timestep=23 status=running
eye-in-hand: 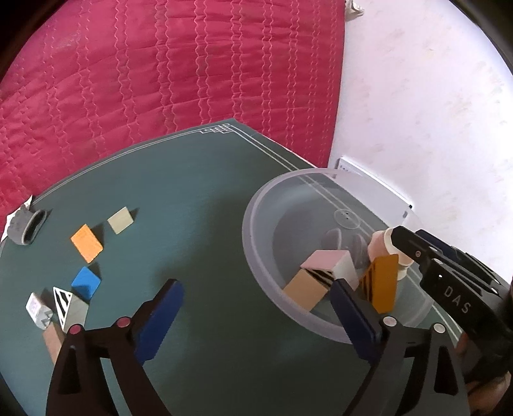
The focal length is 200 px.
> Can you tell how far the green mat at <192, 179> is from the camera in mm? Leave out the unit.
291
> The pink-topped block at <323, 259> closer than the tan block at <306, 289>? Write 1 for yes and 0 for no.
0
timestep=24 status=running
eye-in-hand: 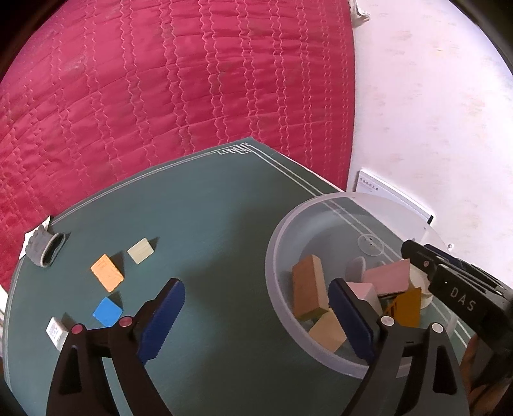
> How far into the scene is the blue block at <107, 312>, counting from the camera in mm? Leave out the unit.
154
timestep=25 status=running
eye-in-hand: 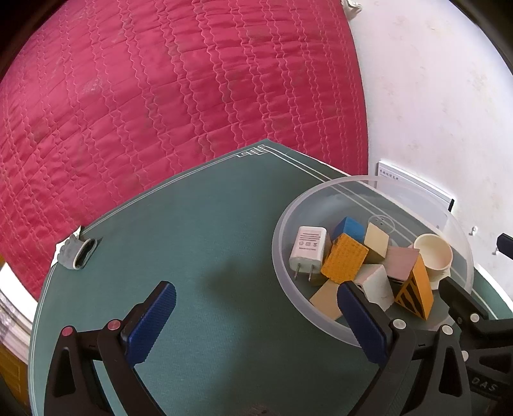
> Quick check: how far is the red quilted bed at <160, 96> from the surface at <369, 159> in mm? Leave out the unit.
885
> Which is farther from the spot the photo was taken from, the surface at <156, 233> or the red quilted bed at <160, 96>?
red quilted bed at <160, 96>
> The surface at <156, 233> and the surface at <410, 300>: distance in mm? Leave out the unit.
368
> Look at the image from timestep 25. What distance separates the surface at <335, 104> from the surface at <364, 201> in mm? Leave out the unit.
534
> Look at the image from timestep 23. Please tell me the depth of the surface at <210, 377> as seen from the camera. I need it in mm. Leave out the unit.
116
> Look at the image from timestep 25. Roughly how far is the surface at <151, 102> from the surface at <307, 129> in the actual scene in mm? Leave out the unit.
486
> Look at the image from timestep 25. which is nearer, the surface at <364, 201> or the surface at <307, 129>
surface at <364, 201>
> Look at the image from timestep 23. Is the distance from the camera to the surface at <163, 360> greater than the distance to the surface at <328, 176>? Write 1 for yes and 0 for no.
0
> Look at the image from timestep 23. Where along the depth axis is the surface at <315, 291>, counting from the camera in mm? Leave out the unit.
150
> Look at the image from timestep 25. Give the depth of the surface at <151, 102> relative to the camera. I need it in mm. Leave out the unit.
382
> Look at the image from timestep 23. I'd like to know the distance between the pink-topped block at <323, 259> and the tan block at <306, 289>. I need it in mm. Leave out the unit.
39
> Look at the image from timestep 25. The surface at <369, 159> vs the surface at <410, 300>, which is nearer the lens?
surface at <410, 300>
